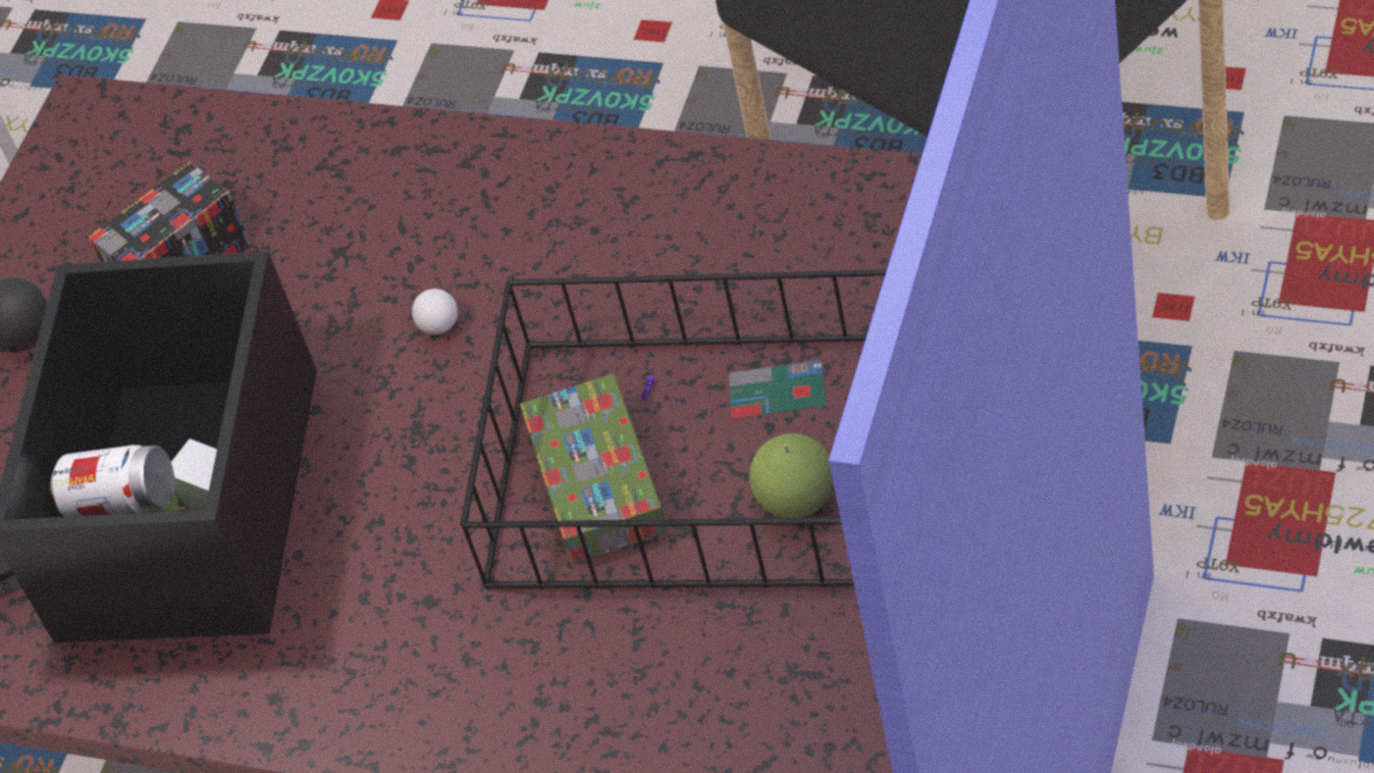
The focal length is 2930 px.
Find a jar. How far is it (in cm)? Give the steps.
Position in the image: (113, 482)
Opposite edges: (51, 483), (174, 477)
Apparent span = sqrt((174 - 51)^2 + (483 - 477)^2) = 123 px
Actual span ≈ 10.7 cm
Distance = focal length * actual span / apparent span = 2930 * 10.7 / 123 = 254.9 cm
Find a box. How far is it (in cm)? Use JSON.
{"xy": [593, 465], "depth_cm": 259.1}
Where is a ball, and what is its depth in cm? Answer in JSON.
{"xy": [435, 311], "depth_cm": 273.9}
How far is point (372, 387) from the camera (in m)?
2.741
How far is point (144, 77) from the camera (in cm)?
407.8
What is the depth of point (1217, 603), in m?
3.245
